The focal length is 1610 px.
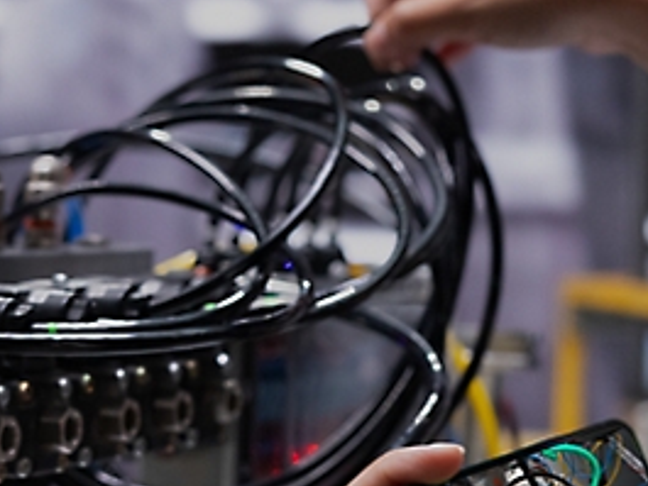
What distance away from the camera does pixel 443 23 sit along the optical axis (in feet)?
3.03

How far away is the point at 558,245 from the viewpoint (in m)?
3.47

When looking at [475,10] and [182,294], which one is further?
[475,10]

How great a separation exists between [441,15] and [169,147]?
0.69 ft

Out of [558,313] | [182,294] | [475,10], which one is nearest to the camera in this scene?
[182,294]

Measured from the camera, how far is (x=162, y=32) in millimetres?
3535

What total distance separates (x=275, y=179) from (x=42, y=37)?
2717 mm

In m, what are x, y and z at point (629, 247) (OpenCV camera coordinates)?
(0.67, 0.01, 3.48)

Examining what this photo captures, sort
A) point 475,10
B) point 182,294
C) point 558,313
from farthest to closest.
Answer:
point 558,313
point 475,10
point 182,294

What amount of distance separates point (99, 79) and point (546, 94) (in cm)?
97

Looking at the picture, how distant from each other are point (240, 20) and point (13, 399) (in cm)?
290

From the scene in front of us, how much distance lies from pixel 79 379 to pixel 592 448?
0.22 metres

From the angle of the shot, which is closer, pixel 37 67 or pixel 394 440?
pixel 394 440

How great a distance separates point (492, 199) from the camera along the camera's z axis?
33.6 inches

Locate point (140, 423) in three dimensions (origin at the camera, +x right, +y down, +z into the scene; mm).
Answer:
(-85, 84, 761)

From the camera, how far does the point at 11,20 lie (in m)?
3.55

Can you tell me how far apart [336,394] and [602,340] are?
2.59 m

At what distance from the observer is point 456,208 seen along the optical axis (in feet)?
2.74

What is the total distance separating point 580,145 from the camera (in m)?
3.45

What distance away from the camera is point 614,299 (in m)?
2.69

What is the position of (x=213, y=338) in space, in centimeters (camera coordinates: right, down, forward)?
(-4, 4, 66)

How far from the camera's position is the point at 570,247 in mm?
3478
